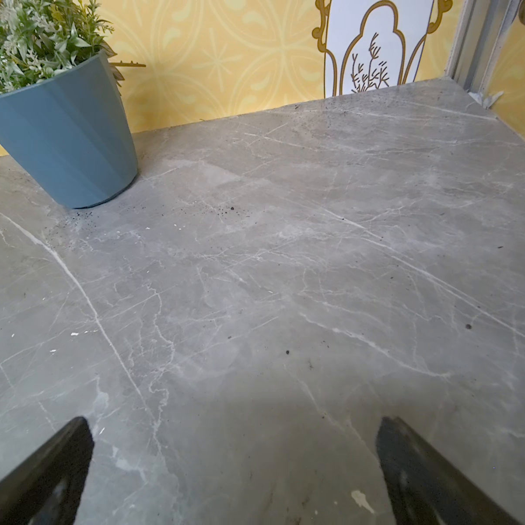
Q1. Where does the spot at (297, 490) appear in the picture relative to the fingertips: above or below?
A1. Below.

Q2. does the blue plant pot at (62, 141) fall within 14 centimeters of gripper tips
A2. No.

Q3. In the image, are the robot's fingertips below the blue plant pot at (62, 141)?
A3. Yes.

